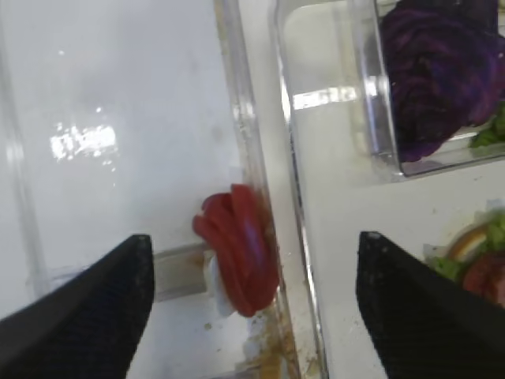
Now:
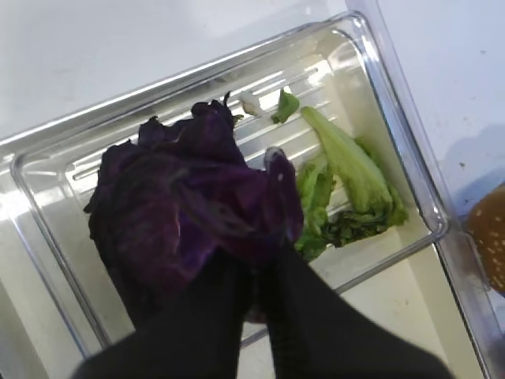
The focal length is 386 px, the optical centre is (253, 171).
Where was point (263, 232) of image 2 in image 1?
moved
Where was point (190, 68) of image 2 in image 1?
out of view
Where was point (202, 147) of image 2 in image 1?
[473, 13]
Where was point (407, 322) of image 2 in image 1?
out of view
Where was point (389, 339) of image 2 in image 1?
on the gripper
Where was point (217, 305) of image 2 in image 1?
on the gripper
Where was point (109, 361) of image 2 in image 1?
on the gripper
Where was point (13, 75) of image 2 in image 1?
out of view
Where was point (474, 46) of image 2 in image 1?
out of view
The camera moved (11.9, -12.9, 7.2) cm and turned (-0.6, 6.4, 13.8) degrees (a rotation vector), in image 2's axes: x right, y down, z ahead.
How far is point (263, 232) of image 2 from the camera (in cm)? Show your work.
In image 1: it moved, so can't triangulate
Depth ~ 10.5 cm
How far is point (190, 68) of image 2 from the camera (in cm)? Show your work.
In image 1: out of view, so can't triangulate
Depth ~ 23.2 cm
